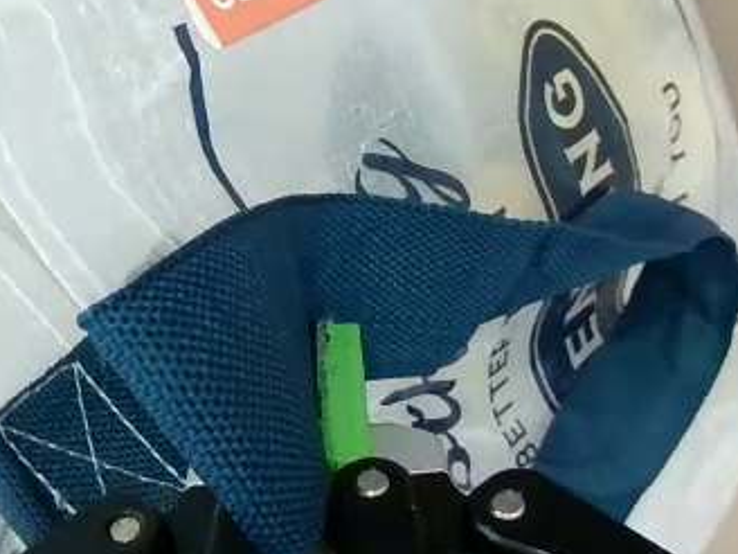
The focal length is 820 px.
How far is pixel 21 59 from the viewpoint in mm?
100

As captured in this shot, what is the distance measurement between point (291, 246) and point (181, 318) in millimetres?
25

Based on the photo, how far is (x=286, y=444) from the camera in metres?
0.104

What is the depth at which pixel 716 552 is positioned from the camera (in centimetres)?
42.5

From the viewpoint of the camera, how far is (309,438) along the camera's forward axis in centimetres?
10.8

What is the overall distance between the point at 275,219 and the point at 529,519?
0.178ft

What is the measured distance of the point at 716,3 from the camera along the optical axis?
316 millimetres

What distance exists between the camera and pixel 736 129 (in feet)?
1.091

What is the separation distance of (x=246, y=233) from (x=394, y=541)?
4.5 centimetres

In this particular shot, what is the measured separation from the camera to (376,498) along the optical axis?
0.343ft

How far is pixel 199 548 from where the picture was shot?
99 millimetres

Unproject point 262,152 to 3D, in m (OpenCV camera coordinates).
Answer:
(-0.016, -0.019, 0.123)

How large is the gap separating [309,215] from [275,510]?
1.73 inches

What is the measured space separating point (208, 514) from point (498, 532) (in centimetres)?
3.7

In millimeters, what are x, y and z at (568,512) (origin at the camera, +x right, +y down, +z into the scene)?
(26, 30, 101)

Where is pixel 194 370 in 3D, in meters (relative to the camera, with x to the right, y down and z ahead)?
(-0.021, 0.012, 0.099)

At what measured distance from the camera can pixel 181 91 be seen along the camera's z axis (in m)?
0.114
